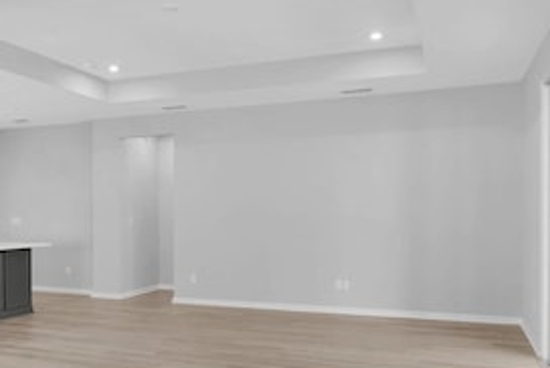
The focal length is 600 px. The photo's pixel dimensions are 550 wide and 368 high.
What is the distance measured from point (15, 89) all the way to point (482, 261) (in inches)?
219

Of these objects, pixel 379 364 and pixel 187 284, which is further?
pixel 187 284

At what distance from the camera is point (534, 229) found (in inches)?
228

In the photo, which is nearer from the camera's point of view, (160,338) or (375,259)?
(160,338)

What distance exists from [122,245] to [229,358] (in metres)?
4.06

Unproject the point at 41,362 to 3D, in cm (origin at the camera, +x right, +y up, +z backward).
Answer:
(-195, -149, -473)

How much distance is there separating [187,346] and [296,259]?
2.52 metres

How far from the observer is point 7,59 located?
18.8 feet

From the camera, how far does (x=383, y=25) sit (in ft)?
18.6

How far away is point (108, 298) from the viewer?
27.8 feet

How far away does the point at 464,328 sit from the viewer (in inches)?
263

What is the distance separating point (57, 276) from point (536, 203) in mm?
6851

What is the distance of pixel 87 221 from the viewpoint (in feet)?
29.6

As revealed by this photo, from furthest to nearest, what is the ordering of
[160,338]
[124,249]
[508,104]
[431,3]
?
[124,249] > [508,104] > [160,338] > [431,3]

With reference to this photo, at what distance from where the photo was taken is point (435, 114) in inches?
288

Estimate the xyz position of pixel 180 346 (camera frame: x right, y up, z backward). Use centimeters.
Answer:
(-89, -153, -548)

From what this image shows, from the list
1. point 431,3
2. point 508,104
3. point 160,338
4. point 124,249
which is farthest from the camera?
point 124,249

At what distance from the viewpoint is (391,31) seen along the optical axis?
588 cm

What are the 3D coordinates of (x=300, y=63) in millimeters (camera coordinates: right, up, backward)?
(236, 1307, -6805)

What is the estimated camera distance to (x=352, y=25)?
561cm

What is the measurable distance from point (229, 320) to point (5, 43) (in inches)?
151

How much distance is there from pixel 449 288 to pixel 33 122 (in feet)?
20.5

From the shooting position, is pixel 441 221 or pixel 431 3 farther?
pixel 441 221
